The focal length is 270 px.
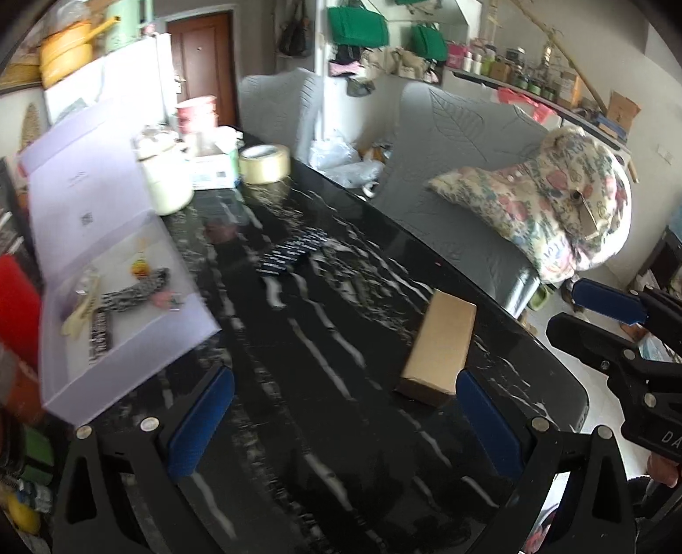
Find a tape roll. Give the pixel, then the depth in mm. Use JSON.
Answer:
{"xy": [265, 163], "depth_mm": 454}

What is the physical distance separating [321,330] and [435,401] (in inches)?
5.03

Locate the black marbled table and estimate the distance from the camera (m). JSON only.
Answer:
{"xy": [300, 475], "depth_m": 0.166}

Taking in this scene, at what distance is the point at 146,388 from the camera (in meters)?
0.200

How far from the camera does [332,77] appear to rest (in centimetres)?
153.5

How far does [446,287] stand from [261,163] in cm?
38.2

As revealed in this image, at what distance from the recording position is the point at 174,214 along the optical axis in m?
0.411

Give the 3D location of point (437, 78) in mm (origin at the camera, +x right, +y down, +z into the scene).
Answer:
(884, -1856, 1882)

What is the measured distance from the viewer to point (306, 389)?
21.8cm

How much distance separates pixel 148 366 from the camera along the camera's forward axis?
0.204 m

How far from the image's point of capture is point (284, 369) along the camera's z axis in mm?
231

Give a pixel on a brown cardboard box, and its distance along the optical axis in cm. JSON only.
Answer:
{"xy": [438, 347], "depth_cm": 20.7}

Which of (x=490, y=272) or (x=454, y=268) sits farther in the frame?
(x=490, y=272)

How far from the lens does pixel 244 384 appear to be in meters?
0.217

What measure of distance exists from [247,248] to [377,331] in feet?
0.665

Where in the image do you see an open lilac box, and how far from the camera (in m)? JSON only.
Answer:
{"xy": [137, 365], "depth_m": 0.193}

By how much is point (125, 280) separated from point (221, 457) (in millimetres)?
284

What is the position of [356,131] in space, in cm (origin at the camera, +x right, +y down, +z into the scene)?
(12.7, -124.6, 206.8)

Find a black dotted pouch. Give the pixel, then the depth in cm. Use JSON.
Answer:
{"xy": [291, 255], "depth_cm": 31.3}

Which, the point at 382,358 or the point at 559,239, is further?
the point at 559,239

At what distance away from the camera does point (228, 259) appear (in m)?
0.331

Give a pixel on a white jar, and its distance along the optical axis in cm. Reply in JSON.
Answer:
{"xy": [166, 180], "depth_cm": 36.3}

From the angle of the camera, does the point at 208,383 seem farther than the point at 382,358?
No
